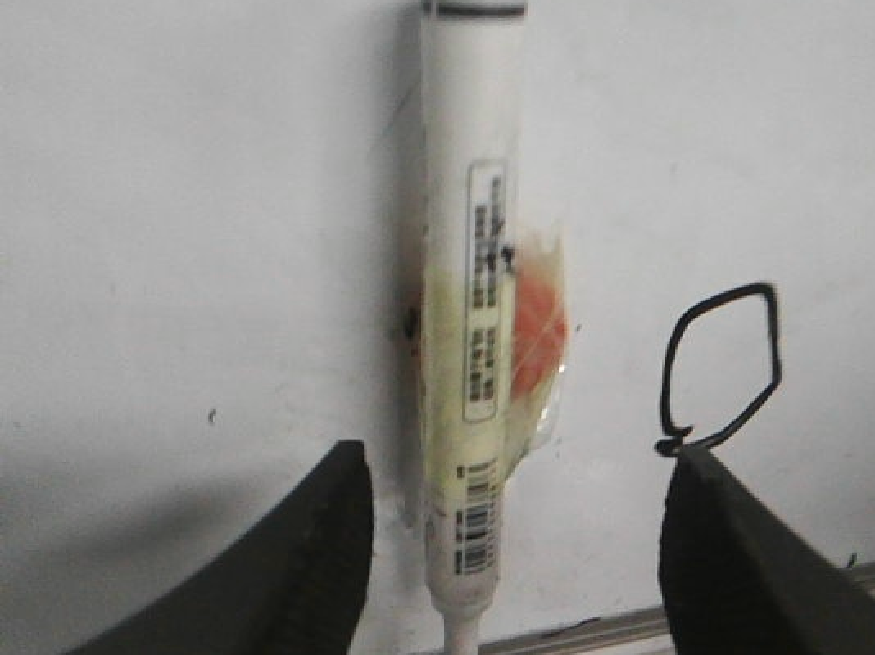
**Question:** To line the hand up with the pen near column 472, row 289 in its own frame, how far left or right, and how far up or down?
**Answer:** The gripper should go 0.8 centimetres to the left and 2.3 centimetres up.

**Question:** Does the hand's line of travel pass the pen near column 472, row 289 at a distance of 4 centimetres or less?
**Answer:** Yes

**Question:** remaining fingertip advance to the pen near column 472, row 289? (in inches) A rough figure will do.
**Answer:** Approximately 1 inch.

